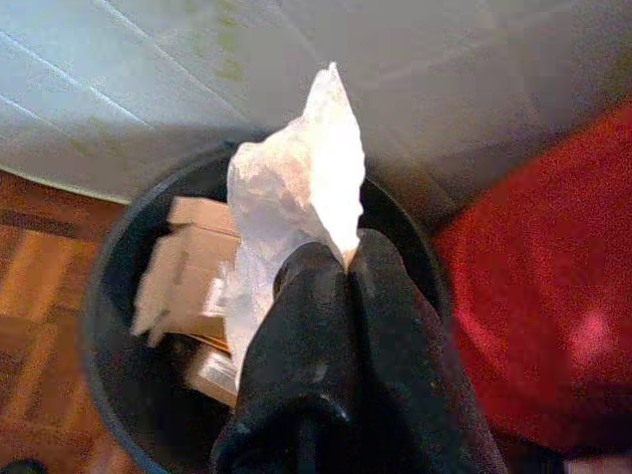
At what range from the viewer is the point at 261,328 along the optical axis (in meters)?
0.06

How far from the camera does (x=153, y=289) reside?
382 mm

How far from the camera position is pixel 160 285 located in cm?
38.8

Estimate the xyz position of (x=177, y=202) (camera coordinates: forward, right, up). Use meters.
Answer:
(0.361, -0.124, 0.031)

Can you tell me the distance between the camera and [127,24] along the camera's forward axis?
0.889 feet

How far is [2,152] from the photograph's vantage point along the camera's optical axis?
52.6 cm

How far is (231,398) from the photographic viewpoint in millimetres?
373

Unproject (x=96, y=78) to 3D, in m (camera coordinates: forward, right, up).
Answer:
(0.335, -0.183, 0.132)

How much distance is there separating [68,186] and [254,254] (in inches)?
23.50

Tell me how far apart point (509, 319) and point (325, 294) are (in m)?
0.28

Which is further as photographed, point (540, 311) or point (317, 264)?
point (540, 311)

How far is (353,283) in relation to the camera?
0.07m

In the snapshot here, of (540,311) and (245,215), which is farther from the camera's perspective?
(540,311)

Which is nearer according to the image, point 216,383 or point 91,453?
point 216,383

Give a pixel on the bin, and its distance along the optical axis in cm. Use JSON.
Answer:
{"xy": [115, 298], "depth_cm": 34.1}

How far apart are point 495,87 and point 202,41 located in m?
0.21

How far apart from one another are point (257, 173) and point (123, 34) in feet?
0.81

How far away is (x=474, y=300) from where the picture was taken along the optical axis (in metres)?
0.33
